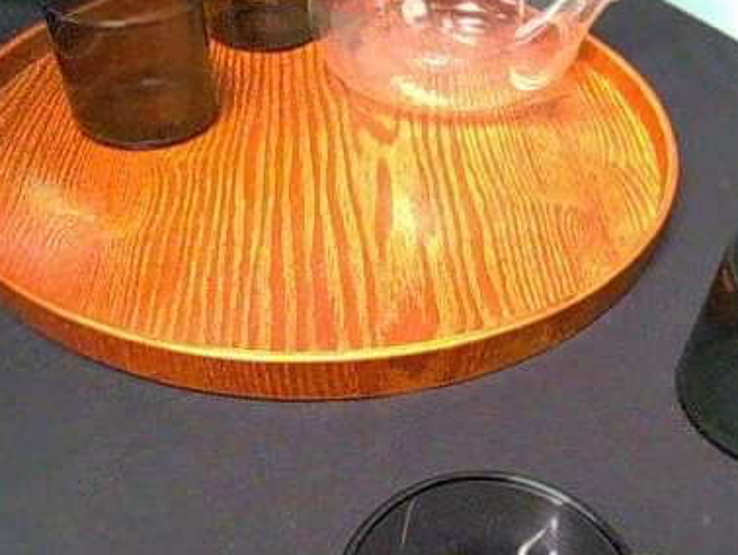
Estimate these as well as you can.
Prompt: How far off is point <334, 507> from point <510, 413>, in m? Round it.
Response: About 0.07 metres.

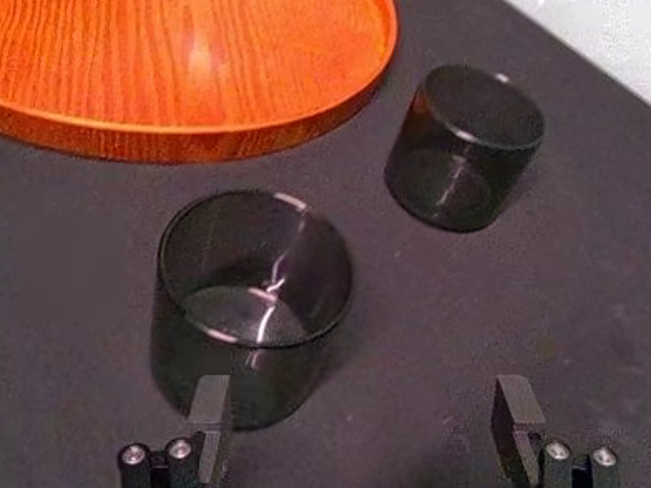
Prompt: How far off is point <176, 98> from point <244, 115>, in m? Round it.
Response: About 0.04 metres.

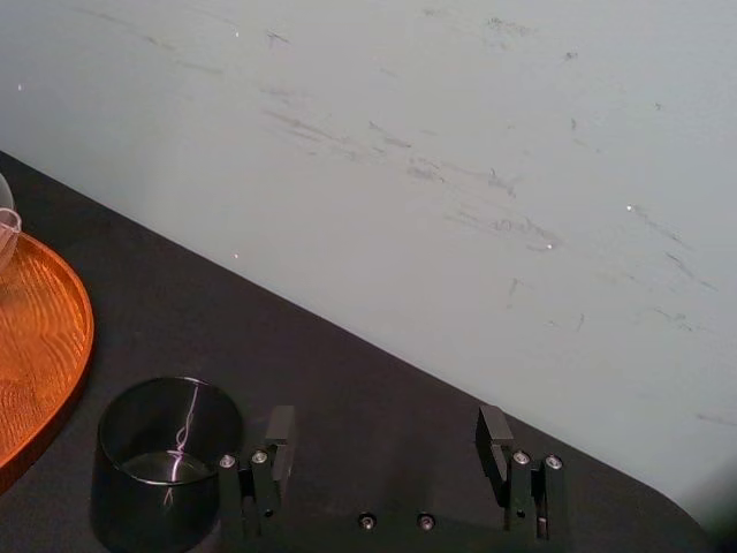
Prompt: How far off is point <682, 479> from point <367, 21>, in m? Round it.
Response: About 0.47 metres.

